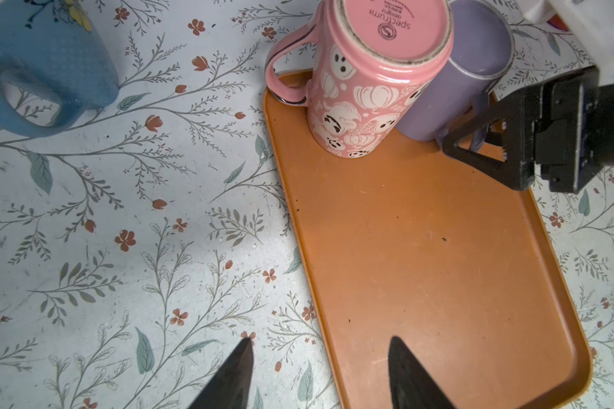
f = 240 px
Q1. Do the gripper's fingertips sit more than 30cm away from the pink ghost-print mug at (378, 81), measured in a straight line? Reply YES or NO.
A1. NO

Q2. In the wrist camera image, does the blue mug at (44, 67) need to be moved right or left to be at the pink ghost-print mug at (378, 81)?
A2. right

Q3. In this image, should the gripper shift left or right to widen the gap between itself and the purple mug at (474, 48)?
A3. left

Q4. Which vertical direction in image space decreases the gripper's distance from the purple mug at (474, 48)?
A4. up

